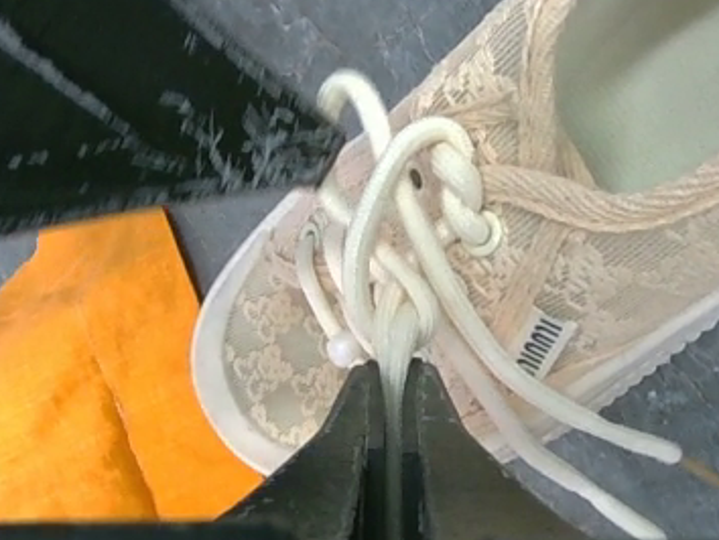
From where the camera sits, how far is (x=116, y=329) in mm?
318

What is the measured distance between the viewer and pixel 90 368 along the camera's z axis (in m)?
0.318

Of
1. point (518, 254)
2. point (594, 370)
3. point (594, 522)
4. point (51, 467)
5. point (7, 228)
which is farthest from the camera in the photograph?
point (51, 467)

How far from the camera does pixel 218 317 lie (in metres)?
0.240

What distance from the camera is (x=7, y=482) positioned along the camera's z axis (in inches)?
12.25

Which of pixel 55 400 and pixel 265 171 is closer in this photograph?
pixel 265 171

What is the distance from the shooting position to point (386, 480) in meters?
0.093

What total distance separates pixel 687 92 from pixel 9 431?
0.277 metres

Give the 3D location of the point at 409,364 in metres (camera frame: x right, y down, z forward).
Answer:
(0.009, 0.017, 0.144)

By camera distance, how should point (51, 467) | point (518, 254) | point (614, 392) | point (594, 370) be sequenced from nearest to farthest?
point (518, 254) < point (594, 370) < point (614, 392) < point (51, 467)

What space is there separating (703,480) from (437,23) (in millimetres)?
147

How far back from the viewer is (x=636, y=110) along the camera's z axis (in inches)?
6.07

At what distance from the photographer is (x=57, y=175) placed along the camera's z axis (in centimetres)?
13.0

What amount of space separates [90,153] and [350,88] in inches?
2.00

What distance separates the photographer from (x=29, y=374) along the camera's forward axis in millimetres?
318

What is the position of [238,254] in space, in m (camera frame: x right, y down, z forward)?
(-0.035, -0.004, 0.236)

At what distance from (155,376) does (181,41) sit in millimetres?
209

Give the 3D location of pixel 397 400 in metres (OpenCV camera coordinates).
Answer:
(0.006, 0.020, 0.125)

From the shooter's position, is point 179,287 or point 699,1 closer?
point 699,1

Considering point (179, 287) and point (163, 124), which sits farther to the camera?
point (179, 287)

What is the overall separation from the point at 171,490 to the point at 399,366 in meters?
0.211

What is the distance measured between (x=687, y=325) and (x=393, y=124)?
74 millimetres

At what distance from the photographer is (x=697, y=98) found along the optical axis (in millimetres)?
146
